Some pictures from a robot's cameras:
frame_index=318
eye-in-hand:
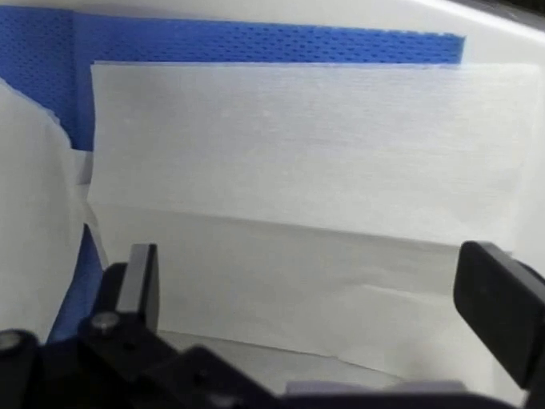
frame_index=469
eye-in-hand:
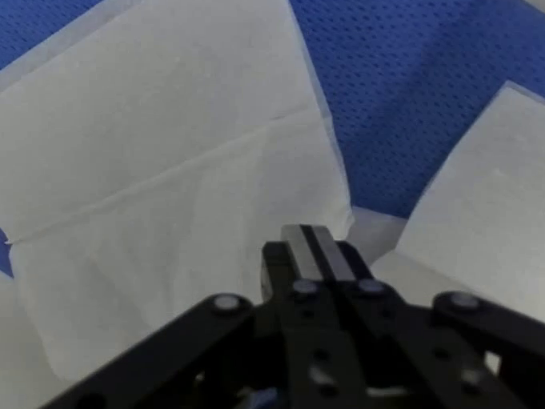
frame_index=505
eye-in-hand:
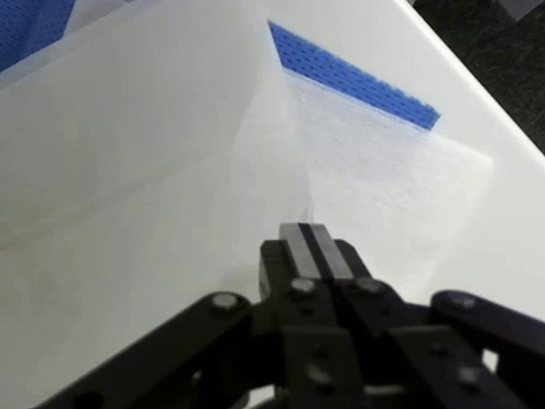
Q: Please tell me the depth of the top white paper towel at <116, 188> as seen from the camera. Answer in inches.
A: 10.3
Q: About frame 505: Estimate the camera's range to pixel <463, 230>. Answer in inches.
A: 10.0
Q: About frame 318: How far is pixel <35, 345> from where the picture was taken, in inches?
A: 4.1
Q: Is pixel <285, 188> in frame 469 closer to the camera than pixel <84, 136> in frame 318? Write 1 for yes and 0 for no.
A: 1
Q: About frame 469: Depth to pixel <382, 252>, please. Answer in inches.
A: 9.3
